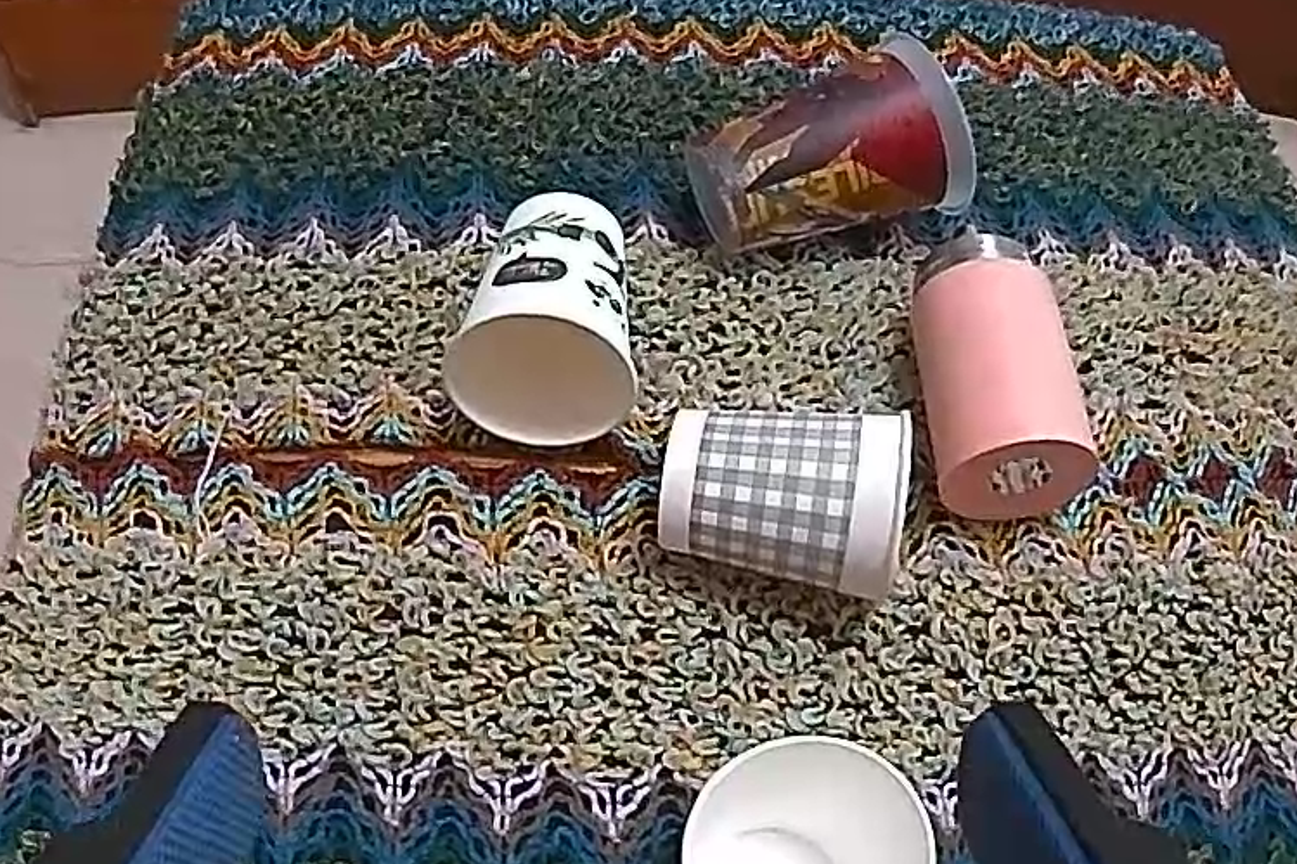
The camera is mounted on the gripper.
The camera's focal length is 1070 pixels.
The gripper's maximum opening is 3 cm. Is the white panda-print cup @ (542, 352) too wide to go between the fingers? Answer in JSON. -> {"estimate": true}
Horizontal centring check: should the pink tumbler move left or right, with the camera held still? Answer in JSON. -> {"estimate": "left"}
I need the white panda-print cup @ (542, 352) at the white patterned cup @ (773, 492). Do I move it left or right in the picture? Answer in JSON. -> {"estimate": "right"}
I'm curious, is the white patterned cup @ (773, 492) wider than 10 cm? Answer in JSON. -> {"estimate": false}
